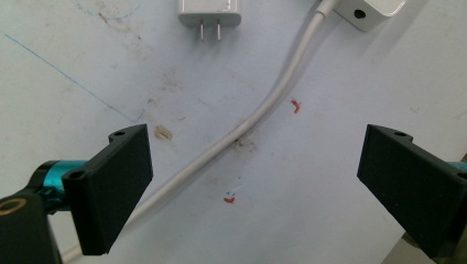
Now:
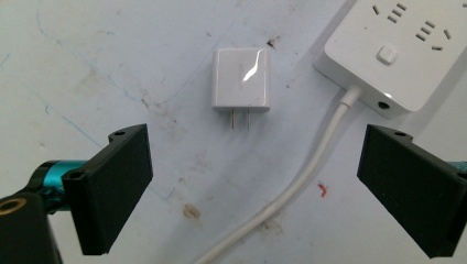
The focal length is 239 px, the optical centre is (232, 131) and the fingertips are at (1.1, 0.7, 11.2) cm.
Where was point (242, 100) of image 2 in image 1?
[211, 6]
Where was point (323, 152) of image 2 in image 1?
[296, 66]
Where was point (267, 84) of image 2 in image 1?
out of view
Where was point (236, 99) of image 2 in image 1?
[204, 5]
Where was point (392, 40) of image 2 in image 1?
out of view
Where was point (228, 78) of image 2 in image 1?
out of view
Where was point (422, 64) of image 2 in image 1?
out of view
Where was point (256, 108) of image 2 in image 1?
[226, 15]
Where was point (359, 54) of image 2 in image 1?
out of view
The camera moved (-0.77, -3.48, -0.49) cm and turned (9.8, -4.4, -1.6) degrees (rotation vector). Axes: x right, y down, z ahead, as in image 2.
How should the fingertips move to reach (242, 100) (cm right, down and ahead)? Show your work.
In image 1: (211, 6)
Lens distortion: small
Without the rotation = (211, 6) rotated by (-9.8, 4.4, 1.6) degrees = (233, 54)
Parallax in y = 54 - 100 = -46 px
Pixels from centre = 54 - 131 = -77 px
Depth = (focal length * move down - pixels from centre * move ahead) / parallax = (239 * (-3.48) - (-77) * (-0.49)) / (-46) = (-831.72 - 37.73) / (-46) = -869.45 / (-46) = 18.9 cm
Right of the camera = (x - centre x) * depth / focal length = (242 - 232) * 18.9 / 239 = 0.8 cm
Down from the camera = (y - centre y) * depth / focal length = (100 - 131) * 18.9 / 239 = -2.5 cm
Offset = (right, down, depth) - fingertips = (0.8, -2.5, 18.9) - (1.1, 0.7, 11.2) = (-0.3, -3.2, 7.7) cm
Between the fingers? no
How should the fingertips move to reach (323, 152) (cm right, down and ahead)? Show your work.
In image 1: (296, 66)
Lens distortion: small
Without the rotation = (296, 66) rotated by (-9.8, 4.4, 1.6) degrees = (315, 109)
Parallax in y = 109 - 152 = -43 px
Pixels from centre = 109 - 131 = -22 px
Depth = (focal length * move down - pixels from centre * move ahead) / parallax = (239 * (-3.48) - (-22) * (-0.49)) / (-43) = (-831.72 - 10.78) / (-43) = -842.5 / (-43) = 19.6 cm
Right of the camera = (x - centre x) * depth / focal length = (323 - 232) * 19.6 / 239 = 7.5 cm
Down from the camera = (y - centre y) * depth / focal length = (152 - 131) * 19.6 / 239 = 1.7 cm
Offset = (right, down, depth) - fingertips = (7.5, 1.7, 19.6) - (1.1, 0.7, 11.2) = (6.4, 1.0, 8.4) cm
Between the fingers? no
